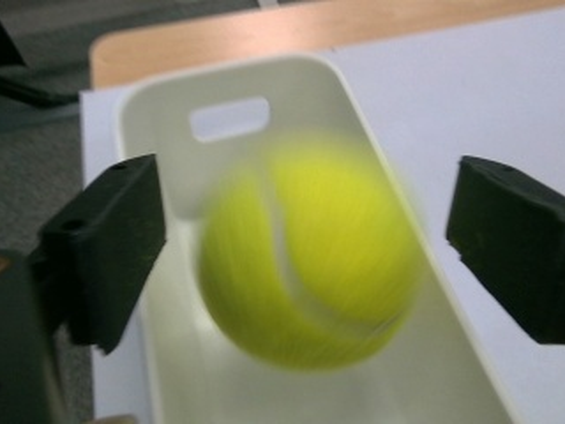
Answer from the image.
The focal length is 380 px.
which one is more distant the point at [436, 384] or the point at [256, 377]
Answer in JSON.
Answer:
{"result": "point at [256, 377]"}
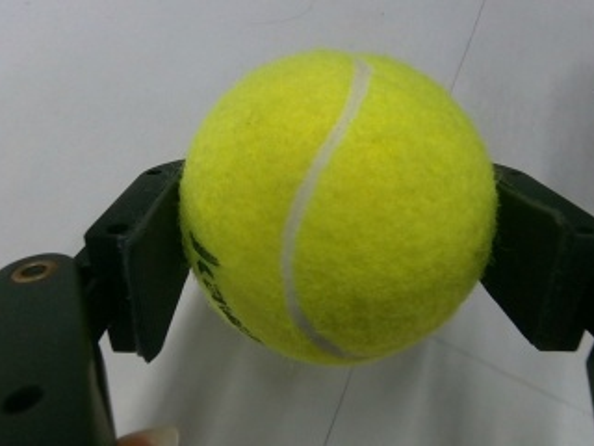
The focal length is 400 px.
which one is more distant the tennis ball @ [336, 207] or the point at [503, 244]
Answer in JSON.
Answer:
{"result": "point at [503, 244]"}
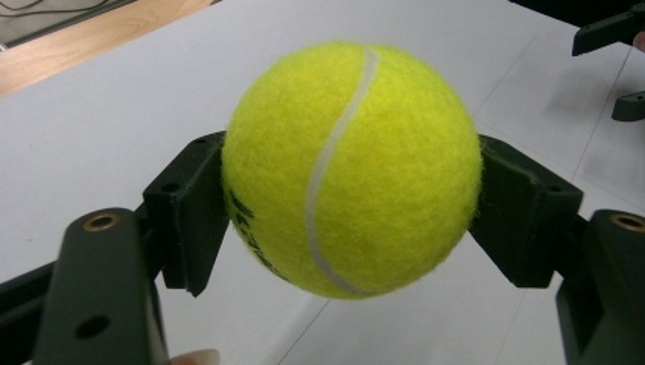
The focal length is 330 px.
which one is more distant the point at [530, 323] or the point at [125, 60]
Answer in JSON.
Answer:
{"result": "point at [125, 60]"}
